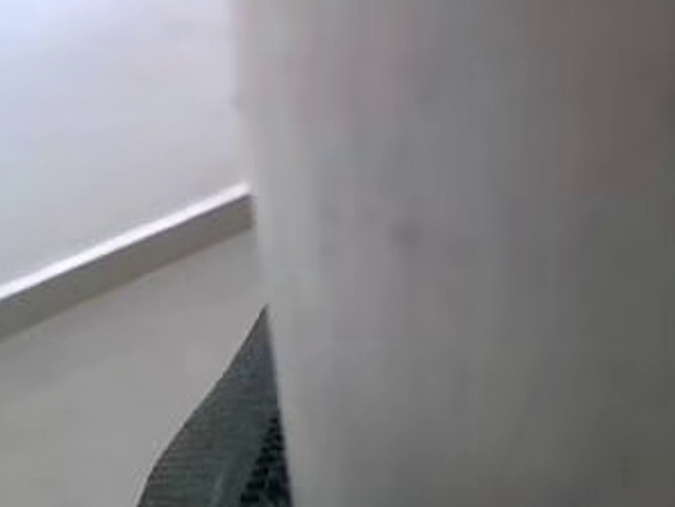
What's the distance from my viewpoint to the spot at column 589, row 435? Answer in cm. Approx. 4.1 centimetres
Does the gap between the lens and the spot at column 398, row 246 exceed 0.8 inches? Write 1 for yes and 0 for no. 1
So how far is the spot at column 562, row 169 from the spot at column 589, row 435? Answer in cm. Approx. 1.3 centimetres
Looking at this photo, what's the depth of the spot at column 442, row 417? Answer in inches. Approx. 1.8 inches
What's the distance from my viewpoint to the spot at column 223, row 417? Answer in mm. Approx. 79 millimetres
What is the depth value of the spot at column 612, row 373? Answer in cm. Approx. 3.9 centimetres
